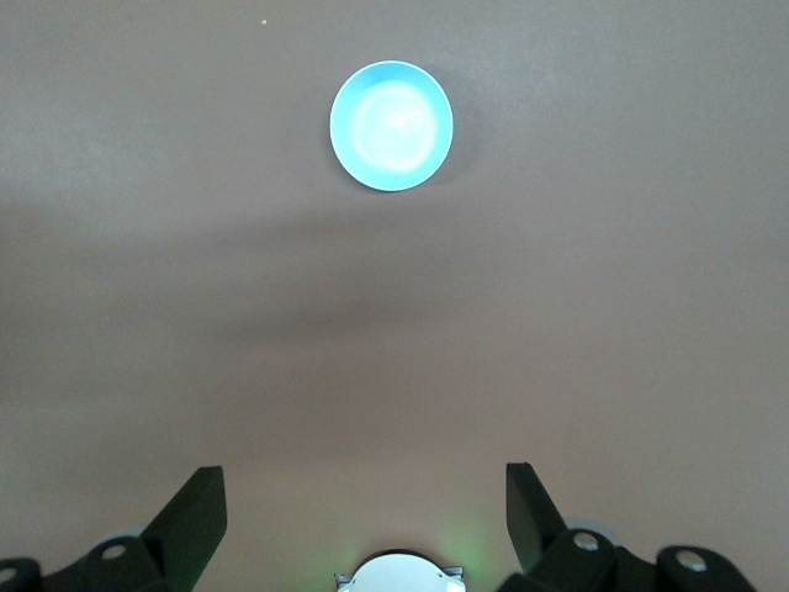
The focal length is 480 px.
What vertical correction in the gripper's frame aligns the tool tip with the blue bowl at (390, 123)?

7.9 inches up

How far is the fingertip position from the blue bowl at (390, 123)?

16.1 inches

